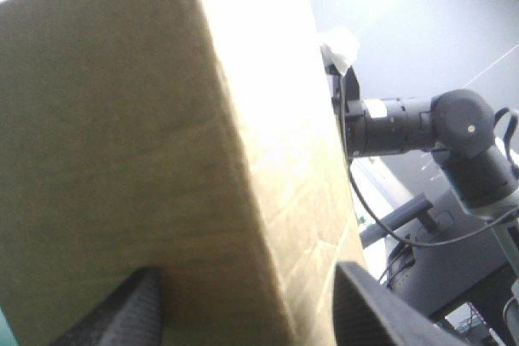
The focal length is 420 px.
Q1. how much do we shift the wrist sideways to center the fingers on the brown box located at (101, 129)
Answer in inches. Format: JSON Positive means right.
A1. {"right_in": -1.5}

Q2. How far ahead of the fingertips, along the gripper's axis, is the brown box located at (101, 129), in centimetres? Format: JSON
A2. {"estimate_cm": 0.5}

